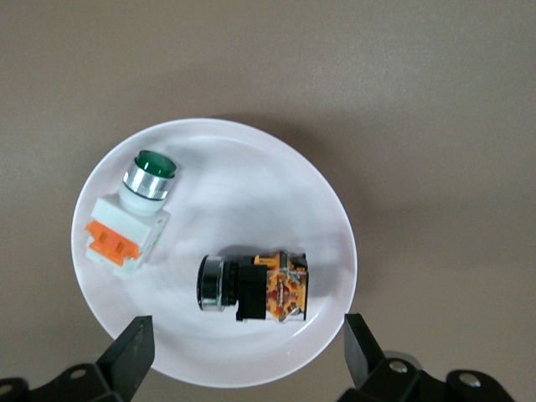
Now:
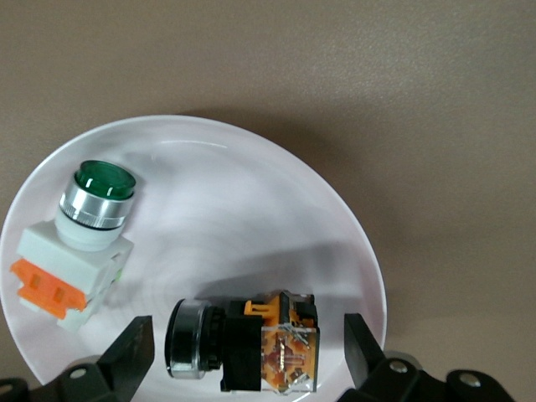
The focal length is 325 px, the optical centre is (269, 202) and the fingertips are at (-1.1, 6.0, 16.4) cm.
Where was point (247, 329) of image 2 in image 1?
[256, 272]
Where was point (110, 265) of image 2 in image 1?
[156, 227]
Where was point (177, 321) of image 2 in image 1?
[205, 269]
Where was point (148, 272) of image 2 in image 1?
[181, 236]
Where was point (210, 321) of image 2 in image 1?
[229, 269]
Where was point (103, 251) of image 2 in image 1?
[152, 216]
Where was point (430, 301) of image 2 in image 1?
[391, 260]
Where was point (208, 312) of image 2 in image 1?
[227, 265]
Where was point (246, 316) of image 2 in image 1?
[255, 265]
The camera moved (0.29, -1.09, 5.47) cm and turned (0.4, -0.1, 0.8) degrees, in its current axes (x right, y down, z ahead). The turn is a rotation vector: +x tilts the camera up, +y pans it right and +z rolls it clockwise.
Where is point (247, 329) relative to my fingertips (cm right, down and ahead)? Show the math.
Match in image 1: (256, 272)
Lens distortion: small
With the camera's turn undone = (256, 272) rotated by (-0.4, 0.1, -0.8) degrees = (258, 275)
Parallax in y = 275 - 329 = -54 px
Pixels from centre = 275 - 202 = 73 px
Depth = (focal length * move down - pixels from centre * move ahead) / parallax = (325 * (-1.09) - 73 * 5.47) / (-54) = (-354.25 - 399.31) / (-54) = -753.56 / (-54) = 14.0 cm
Right of the camera = (x - centre x) * depth / focal length = (247 - 269) * 14.0 / 325 = -0.9 cm
Down from the camera = (y - centre y) * depth / focal length = (329 - 202) * 14.0 / 325 = 5.5 cm
From the fingertips = (right, down, depth) - fingertips = (-0.9, 5.5, 14.0) - (-1.1, 6.0, 16.4) = (0.2, -0.5, -2.4) cm
Is that point where the fingertips would close? yes
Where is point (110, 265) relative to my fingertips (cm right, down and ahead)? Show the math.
Match in image 1: (156, 227)
Lens distortion: small
With the camera's turn undone = (156, 227) rotated by (-0.4, 0.1, -0.8) degrees = (157, 231)
Parallax in x = 157 - 110 = 47 px
Pixels from centre = 157 - 269 = -112 px
Depth = (focal length * move right - pixels from centre * move ahead) / parallax = (325 * 0.29 - (-112) * 5.47) / 47 = (94.25 - (-612.64)) / 47 = 706.89 / 47 = 15.0 cm
Right of the camera = (x - centre x) * depth / focal length = (110 - 269) * 15.0 / 325 = -7.3 cm
Down from the camera = (y - centre y) * depth / focal length = (265 - 202) * 15.0 / 325 = 2.9 cm
From the fingertips = (right, down, depth) - fingertips = (-7.3, 2.9, 15.0) - (-1.1, 6.0, 16.4) = (-6.2, -3.1, -1.4) cm
Is that point where the fingertips would close? no
